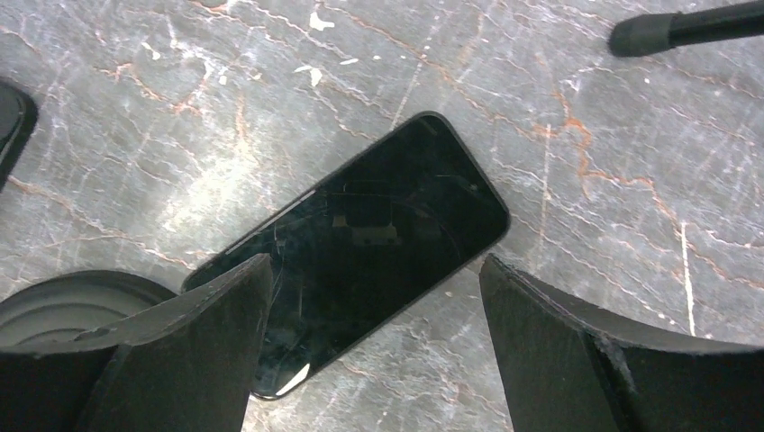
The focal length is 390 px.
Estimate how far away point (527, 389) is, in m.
0.102
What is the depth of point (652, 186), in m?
0.199
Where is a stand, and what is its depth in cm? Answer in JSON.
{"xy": [645, 35], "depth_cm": 17.6}
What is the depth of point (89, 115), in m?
0.174
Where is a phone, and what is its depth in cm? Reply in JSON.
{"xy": [404, 215], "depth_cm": 18.3}
